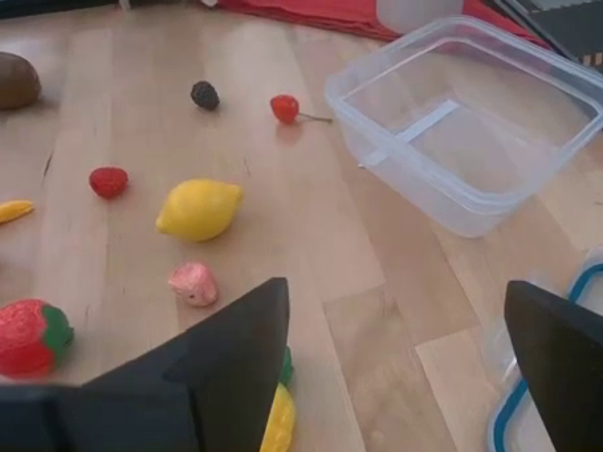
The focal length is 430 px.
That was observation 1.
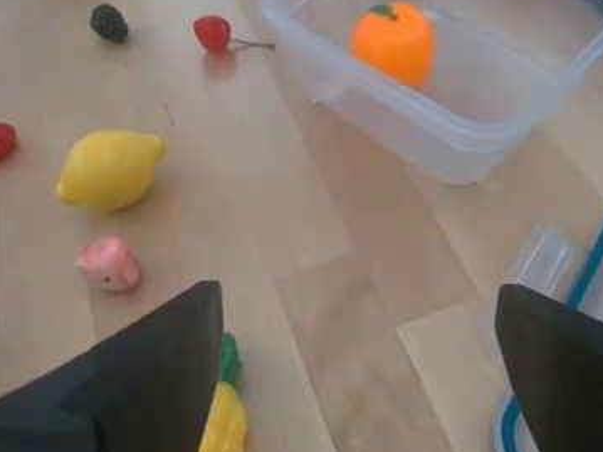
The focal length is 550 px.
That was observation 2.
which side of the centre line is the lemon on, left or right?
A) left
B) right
A) left
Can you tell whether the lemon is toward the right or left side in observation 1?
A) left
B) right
A) left
